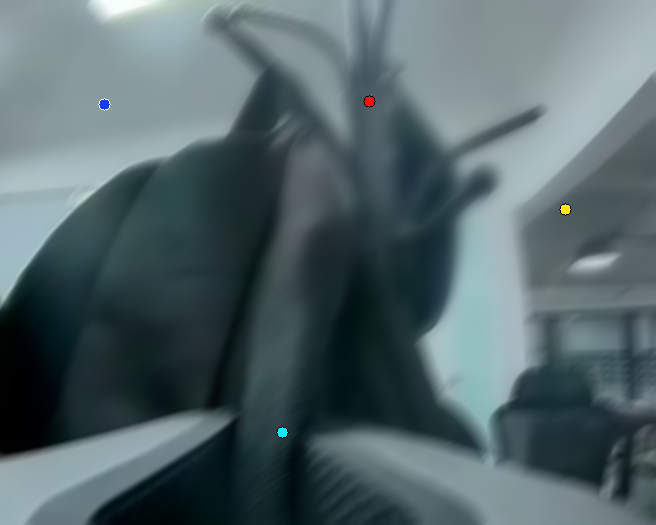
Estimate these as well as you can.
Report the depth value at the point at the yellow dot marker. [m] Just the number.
3.38
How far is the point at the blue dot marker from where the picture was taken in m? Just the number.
2.54
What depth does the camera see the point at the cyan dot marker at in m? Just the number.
0.10
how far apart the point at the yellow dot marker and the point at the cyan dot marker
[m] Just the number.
4.14
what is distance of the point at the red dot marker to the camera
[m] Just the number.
0.34
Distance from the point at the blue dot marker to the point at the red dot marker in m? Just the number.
3.19
